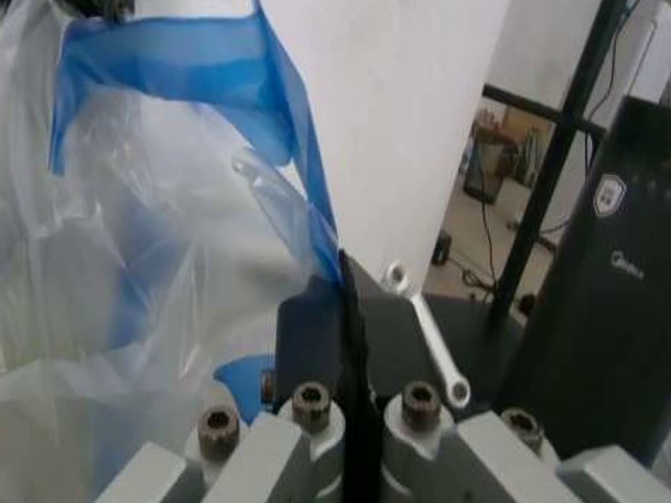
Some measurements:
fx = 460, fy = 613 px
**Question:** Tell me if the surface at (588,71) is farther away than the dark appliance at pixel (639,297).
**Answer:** Yes

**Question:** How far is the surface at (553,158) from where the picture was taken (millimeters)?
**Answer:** 1235

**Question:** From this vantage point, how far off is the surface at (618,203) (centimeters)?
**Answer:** 63.5

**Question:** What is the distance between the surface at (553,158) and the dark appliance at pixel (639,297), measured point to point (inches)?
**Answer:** 26.7

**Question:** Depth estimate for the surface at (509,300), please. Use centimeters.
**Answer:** 139.6

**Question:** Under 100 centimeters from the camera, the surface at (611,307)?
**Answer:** Yes

